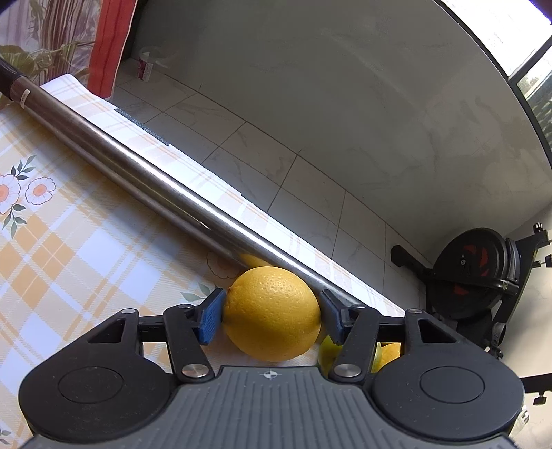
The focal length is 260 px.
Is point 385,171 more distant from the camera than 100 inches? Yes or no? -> No
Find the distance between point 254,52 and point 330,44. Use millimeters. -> 328
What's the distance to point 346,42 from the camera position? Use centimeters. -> 77.8
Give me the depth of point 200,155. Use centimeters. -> 93.4
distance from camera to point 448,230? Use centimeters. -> 117.2
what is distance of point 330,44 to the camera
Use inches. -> 31.6
